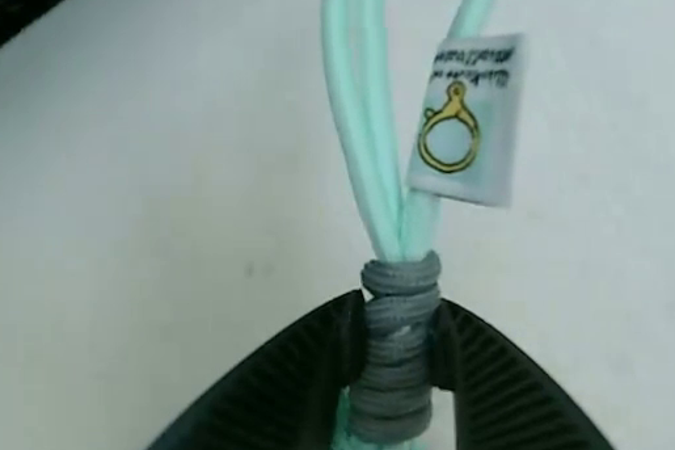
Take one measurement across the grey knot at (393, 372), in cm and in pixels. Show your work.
Real size ≈ 4.0 cm
Endpoints: (388, 444), (401, 262)
Size in the image = √((401 - 388)² + (444 - 262)²) = 182 px
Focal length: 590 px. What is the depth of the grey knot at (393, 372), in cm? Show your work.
Depth = focal length · real size / size in the image = 590 · 4.0 / 182 = 13.0 cm
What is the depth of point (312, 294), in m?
0.256
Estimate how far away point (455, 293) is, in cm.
23.9
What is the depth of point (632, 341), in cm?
22.1
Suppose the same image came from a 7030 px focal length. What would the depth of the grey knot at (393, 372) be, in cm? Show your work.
Depth = focal length · real size / size in the image = 7030 · 4.0 / 182 = 154.5 cm
